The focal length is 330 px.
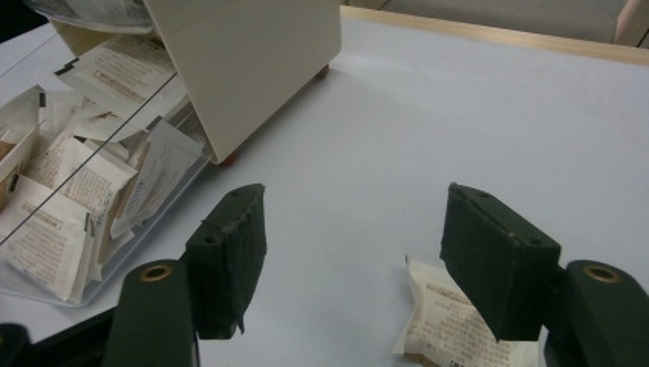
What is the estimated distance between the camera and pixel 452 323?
0.477 feet

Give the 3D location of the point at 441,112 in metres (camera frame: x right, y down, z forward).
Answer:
(0.090, -0.054, 0.253)

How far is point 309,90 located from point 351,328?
7.73 inches

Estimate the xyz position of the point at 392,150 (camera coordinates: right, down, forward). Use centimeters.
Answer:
(4.8, -2.3, 23.2)

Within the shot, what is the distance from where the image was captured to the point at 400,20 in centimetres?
37.0

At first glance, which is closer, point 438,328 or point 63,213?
point 438,328

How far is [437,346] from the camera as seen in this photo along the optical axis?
0.141m

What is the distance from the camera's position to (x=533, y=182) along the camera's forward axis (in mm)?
204

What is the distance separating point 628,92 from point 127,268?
0.368 metres

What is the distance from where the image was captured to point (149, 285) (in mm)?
62

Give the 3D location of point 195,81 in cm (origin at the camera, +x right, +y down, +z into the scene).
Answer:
(-6.7, -5.3, 17.3)

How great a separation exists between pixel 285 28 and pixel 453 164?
0.465 ft

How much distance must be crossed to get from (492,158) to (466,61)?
0.388 feet

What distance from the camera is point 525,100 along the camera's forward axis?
25.3 cm

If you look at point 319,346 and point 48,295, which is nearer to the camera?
point 319,346

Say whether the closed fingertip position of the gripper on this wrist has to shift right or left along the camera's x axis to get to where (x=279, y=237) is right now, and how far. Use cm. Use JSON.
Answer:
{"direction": "left", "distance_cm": 3.5}

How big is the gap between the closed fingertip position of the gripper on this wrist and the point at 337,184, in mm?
104

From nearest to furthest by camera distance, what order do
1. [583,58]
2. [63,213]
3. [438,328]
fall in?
1. [438,328]
2. [63,213]
3. [583,58]

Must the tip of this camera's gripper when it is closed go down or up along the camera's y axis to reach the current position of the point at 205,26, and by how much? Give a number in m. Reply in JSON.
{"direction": "up", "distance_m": 0.085}

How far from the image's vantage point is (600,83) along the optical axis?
0.259m

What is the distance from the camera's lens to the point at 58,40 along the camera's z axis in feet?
1.327

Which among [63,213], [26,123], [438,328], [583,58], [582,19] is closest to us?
[438,328]

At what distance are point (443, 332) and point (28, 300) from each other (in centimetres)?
21.8

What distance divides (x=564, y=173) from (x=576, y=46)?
0.185m

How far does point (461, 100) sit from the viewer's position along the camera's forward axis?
10.24 inches

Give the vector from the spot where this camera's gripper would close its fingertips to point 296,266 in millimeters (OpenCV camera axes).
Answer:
(-24, 39, 69)

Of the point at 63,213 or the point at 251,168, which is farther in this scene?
the point at 251,168
